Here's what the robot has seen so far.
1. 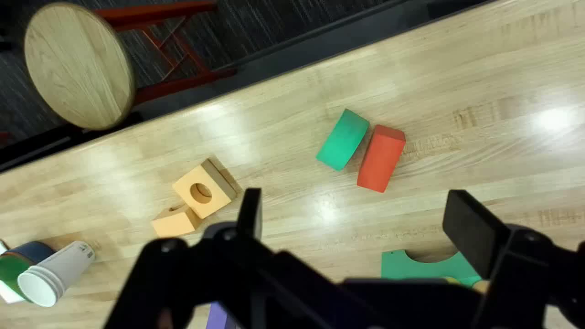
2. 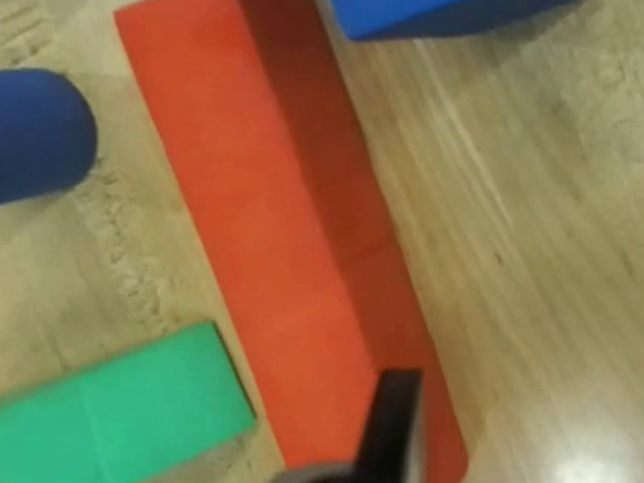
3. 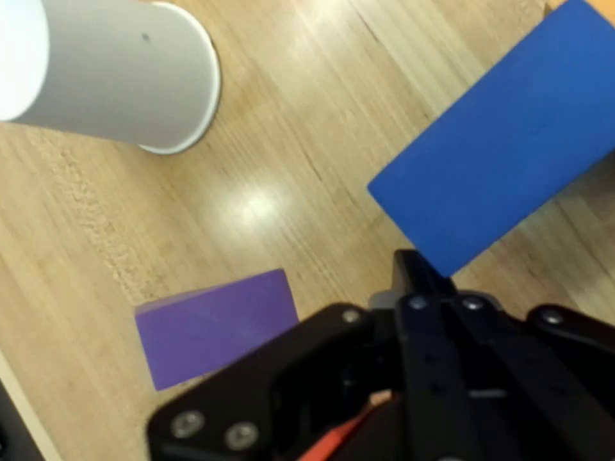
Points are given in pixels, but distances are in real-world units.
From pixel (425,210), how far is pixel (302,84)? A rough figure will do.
My estimate is 13 centimeters.
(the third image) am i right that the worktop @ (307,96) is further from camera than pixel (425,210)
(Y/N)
Y
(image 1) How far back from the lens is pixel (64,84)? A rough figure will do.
I'd estimate 95 centimeters.
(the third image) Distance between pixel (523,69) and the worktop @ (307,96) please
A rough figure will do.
It's about 14 centimeters.
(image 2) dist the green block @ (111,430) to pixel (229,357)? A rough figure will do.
About 4 centimeters, straight-line.
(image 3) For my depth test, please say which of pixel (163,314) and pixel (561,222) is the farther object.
My answer is pixel (163,314).
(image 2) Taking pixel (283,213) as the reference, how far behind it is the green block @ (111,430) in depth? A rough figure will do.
By about 4 centimeters.
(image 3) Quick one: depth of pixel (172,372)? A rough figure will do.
I'd estimate 22 centimeters.
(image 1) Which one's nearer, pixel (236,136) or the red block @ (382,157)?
It's the red block @ (382,157).
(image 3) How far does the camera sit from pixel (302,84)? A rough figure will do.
23 centimeters.
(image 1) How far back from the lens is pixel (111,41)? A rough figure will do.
About 86 centimeters.
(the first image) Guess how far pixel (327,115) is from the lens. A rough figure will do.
About 45 centimeters.
